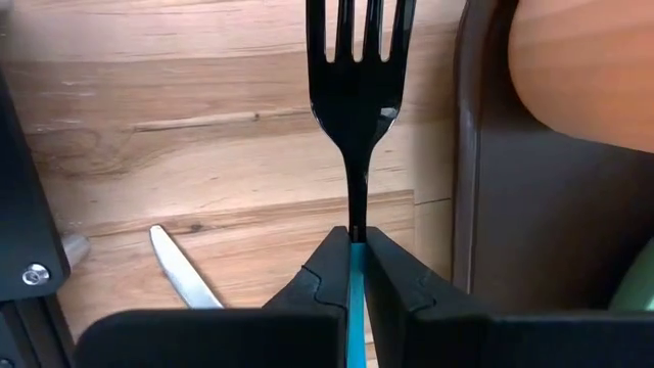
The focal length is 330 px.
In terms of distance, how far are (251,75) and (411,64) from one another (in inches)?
2.75

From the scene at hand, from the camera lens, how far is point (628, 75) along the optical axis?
0.087 meters

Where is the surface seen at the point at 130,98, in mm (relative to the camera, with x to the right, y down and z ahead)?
(-85, -38, 140)

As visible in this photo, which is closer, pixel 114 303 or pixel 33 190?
pixel 33 190

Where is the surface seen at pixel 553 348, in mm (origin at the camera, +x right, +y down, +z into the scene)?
(25, 18, 36)

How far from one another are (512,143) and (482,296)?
8.6 centimetres

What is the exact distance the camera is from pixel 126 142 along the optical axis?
5.69 inches

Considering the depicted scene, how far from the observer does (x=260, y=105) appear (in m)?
0.145

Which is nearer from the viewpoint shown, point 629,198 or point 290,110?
point 290,110

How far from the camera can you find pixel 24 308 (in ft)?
0.471

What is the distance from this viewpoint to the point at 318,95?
0.282 feet

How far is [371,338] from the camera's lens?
181mm

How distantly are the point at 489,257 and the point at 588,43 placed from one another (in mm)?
114

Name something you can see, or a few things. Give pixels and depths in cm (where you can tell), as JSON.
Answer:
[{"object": "fork", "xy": [356, 97], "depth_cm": 8.6}, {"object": "blue handle", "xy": [356, 296]}]

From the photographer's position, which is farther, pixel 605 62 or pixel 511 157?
pixel 511 157

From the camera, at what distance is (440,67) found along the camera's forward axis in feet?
0.484

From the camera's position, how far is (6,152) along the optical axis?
119 mm

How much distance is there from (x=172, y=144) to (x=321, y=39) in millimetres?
96
